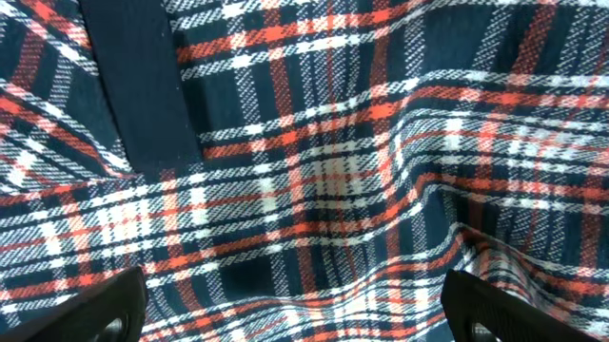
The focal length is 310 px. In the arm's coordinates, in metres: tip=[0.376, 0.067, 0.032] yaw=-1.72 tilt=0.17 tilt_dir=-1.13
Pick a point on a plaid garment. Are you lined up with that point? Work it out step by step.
Plaid garment: pixel (401, 120)
Where the gripper would land: (289, 225)
Error right in the image ≈ 0.041 m
Error up in the image ≈ 0.044 m
Image right, in the arm's axes = (cos(yaw), sin(yaw)) = (cos(-1.72), sin(-1.72)) = (-0.149, -0.989)
Image up, in the arm's axes = (-sin(yaw), cos(yaw)) = (0.989, -0.149)
Move = error right × image right + error up × image up = 0.041 × (-0.149, -0.989) + 0.044 × (0.989, -0.149) = (0.037, -0.047) m
Target = tip + move = (0.376, 0.067) + (0.037, -0.047) = (0.413, 0.020) m
Length of the move = √(0.037² + (-0.047)²) = 0.060 m
Lined up (within 0.02 m)? 0.060 ≥ 0.02, so no
